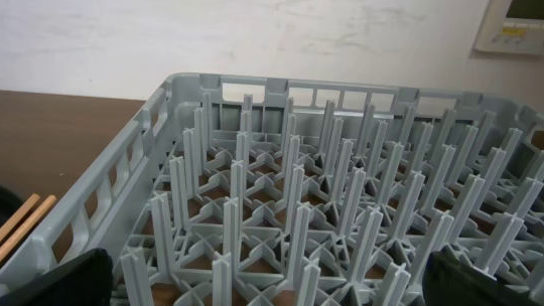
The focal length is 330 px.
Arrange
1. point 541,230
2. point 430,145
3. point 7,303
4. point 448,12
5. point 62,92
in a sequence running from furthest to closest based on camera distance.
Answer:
point 62,92
point 448,12
point 430,145
point 541,230
point 7,303

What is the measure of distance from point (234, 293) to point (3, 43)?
0.63m

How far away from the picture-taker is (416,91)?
0.47m

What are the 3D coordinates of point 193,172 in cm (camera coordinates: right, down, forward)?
(-8.5, 2.1, 35.5)

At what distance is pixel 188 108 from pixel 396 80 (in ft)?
1.23

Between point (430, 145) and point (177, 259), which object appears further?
point (430, 145)

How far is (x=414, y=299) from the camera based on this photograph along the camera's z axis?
27.1 centimetres

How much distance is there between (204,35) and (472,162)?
1.538 ft

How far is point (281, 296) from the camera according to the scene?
0.27 m

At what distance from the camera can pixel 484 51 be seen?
1.852 feet

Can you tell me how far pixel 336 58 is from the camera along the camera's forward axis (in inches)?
22.70

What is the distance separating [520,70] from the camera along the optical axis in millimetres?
582

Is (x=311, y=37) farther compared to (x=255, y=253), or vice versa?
(x=311, y=37)

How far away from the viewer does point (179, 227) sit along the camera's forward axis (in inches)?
12.23

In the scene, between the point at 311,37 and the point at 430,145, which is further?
the point at 311,37

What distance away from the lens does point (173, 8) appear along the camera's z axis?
1.773ft

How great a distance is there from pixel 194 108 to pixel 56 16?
32.2 centimetres

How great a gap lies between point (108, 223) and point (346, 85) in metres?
0.35

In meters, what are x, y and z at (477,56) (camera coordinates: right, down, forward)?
(0.358, -0.168, 0.571)

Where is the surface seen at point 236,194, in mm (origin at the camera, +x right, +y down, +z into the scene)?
(-32, 37, 292)

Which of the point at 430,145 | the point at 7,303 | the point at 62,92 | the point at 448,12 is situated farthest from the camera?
the point at 62,92

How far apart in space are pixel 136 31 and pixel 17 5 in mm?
203

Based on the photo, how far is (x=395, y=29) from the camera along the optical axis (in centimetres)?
55.0
